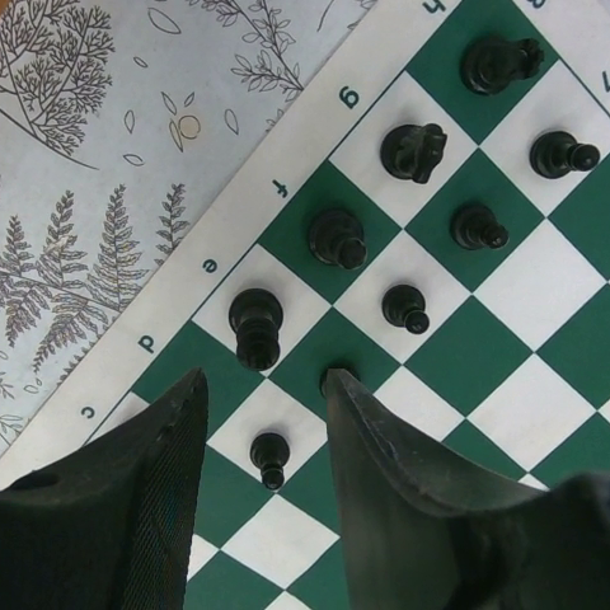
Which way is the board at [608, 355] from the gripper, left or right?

right

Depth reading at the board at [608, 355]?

21.4 cm

